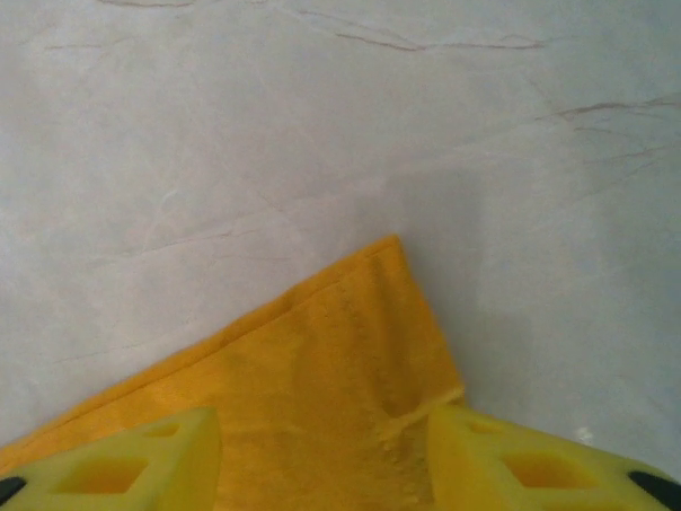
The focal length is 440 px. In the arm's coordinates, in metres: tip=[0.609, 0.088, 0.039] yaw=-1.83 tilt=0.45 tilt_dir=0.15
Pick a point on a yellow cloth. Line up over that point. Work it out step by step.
Yellow cloth: at (321, 381)
Going straight down, the gripper lands at: (333, 402)
Offset right in the picture ≈ -0.002 m
Offset up in the picture ≈ 0.005 m
Picture right, in the arm's axes = (cos(yaw), sin(yaw)) = (cos(-1.83), sin(-1.83)) = (-0.256, -0.967)
Picture up, in the arm's axes = (-sin(yaw), cos(yaw)) = (0.967, -0.256)
Move = offset right * picture right + offset up * picture up = -0.002 * (-0.256, -0.967) + 0.005 * (0.967, -0.256) = (0.005, 0.001) m
New position = tip + move = (0.609, 0.088) + (0.005, 0.001) = (0.614, 0.089) m
Length of the move = sqrt(0.005^2 + 0.001^2) = 0.005 m
Lined up before moving (within 0.02 m)? 0.005 < 0.02, so yes
